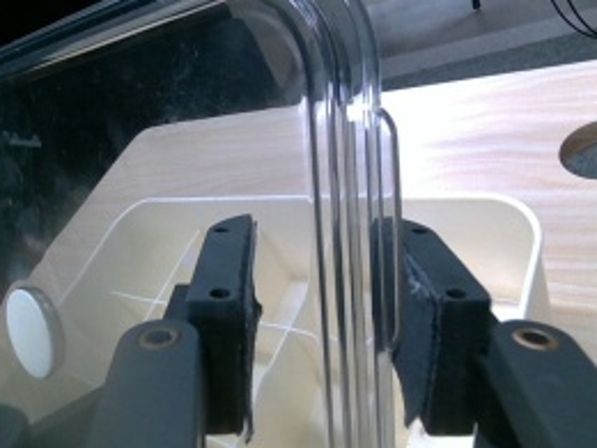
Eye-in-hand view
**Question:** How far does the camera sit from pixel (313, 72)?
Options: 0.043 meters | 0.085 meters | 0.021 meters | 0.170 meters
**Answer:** 0.085 meters

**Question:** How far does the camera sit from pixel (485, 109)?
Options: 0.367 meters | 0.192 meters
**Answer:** 0.367 meters

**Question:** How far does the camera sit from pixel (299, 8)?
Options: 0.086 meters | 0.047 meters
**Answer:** 0.086 meters

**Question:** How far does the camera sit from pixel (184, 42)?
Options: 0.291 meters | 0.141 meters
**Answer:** 0.141 meters

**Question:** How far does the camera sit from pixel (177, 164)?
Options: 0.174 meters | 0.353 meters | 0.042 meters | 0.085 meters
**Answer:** 0.174 meters

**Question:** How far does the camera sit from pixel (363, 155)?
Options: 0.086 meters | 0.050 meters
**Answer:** 0.086 meters

